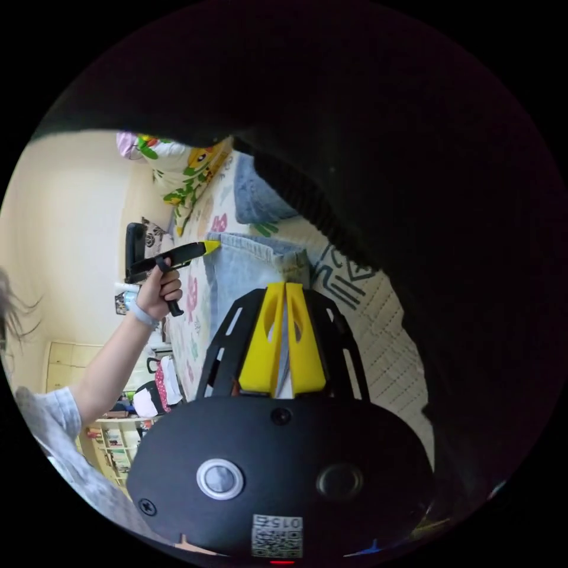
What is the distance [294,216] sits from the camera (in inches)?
11.38

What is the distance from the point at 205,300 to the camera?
2.050ft

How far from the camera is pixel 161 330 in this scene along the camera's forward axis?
91.32 inches
